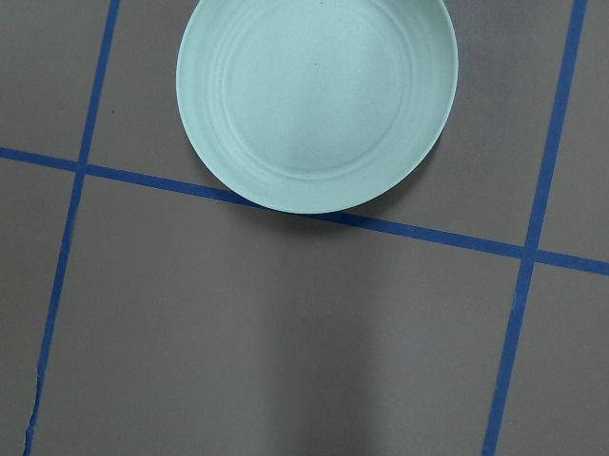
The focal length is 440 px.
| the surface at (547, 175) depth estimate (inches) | 14 |
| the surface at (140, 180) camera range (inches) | 16 |
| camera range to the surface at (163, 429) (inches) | 16 |
